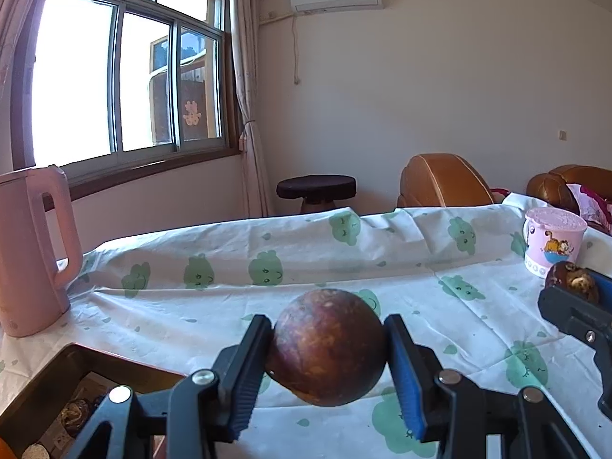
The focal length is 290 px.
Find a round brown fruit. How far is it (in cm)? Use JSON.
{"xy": [328, 350], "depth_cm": 9.5}
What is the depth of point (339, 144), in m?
2.370
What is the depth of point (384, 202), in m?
2.486
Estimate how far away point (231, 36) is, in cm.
175.1
